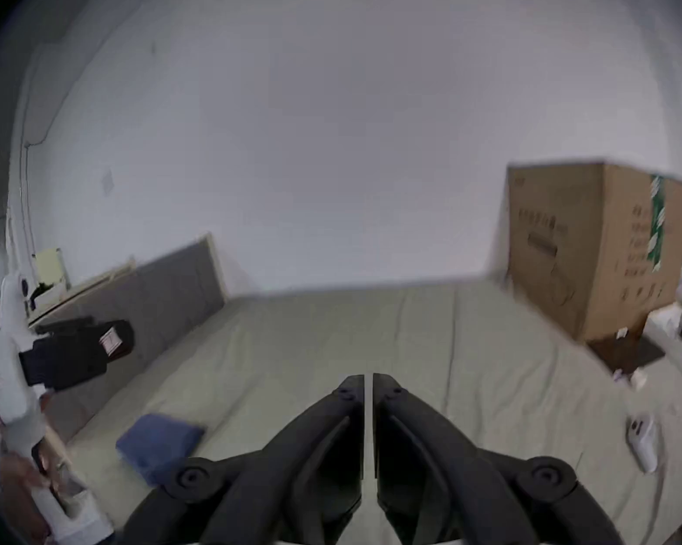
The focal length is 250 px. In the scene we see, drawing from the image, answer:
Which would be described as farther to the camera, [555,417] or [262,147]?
[262,147]

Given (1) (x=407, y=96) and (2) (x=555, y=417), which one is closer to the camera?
(2) (x=555, y=417)

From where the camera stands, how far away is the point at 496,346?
1.853 ft

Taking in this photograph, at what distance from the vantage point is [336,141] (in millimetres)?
986

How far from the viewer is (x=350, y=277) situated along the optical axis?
3.892 ft

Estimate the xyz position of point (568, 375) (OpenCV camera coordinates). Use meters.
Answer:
(0.530, 0.247, 0.379)

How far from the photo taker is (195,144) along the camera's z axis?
1.117 m

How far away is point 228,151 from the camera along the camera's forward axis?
109.7 centimetres

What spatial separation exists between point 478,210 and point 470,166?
198 millimetres

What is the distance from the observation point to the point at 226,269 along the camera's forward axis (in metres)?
1.330

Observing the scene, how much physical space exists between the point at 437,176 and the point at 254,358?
3.245 feet

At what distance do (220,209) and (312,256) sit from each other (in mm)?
579

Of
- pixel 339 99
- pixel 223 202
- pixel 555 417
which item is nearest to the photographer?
pixel 555 417

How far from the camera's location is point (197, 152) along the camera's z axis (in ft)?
3.709

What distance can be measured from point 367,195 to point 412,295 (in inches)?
18.62

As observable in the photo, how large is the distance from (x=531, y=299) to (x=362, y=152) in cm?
91.0

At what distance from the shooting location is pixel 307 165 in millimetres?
1047

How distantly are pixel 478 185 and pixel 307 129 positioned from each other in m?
0.794

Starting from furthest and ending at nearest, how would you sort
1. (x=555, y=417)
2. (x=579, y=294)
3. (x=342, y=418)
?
(x=579, y=294) > (x=555, y=417) > (x=342, y=418)

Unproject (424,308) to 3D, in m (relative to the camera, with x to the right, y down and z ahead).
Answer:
(0.299, 0.132, 0.851)

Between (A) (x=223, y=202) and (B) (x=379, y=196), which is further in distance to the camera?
(A) (x=223, y=202)

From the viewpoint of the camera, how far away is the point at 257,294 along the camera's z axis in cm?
132.2

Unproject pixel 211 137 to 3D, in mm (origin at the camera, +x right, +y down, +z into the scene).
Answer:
(-706, -711, 1086)
